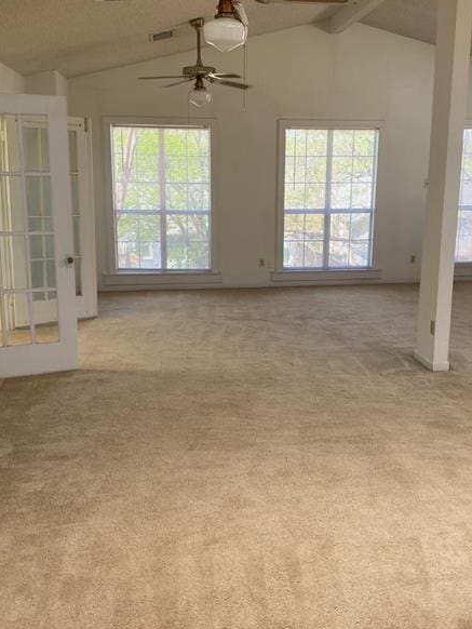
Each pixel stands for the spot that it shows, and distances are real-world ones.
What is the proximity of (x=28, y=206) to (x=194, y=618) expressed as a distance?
11.3 feet

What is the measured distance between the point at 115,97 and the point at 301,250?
3155mm

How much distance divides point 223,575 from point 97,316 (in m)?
4.65

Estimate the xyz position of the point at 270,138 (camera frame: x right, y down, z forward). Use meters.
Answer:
(0.46, -2.32, 7.92)

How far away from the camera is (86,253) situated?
21.1 feet

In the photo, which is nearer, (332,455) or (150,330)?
(332,455)

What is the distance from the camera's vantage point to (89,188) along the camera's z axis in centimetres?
635

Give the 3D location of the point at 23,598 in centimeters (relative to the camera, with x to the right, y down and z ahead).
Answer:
(-79, 105, 228)

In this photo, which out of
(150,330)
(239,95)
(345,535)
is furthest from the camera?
(239,95)

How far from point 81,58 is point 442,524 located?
5649 mm

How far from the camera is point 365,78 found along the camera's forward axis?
26.1 feet

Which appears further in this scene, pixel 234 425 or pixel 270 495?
pixel 234 425

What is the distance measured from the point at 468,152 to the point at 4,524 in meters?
7.83

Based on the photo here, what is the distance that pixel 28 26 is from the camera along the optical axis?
4.47 meters

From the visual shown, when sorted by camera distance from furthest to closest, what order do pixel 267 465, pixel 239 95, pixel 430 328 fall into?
pixel 239 95, pixel 430 328, pixel 267 465

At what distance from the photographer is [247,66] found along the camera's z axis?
7676 mm

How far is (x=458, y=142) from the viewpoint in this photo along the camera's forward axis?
4.33 meters

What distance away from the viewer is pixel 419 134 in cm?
816

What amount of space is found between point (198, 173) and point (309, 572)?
6.30m

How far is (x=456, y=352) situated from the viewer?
5.24 metres

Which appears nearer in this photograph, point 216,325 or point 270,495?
point 270,495

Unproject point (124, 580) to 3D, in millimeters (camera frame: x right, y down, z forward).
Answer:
(-428, 1027, 2362)

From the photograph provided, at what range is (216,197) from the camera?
7.95 m
